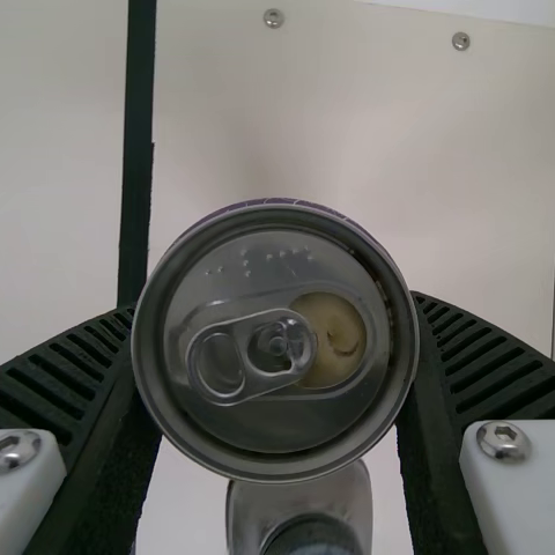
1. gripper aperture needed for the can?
2.1 inches
